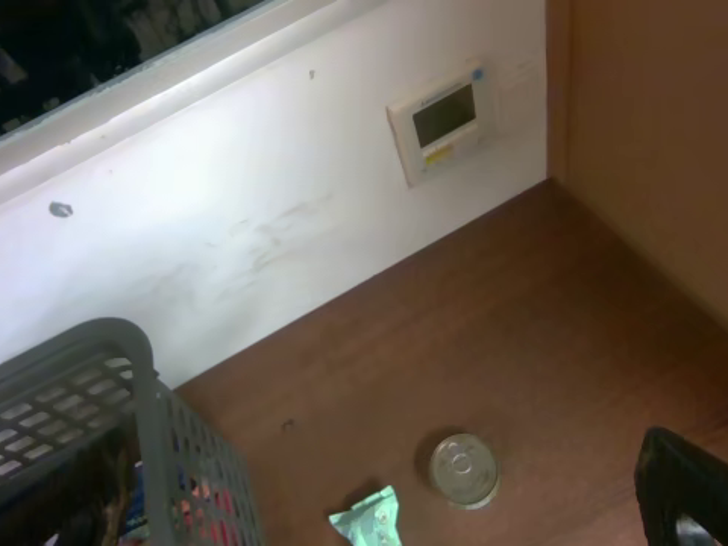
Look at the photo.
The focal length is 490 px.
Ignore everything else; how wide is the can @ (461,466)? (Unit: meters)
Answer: 0.076 m
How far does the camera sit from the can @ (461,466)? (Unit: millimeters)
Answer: 536 mm
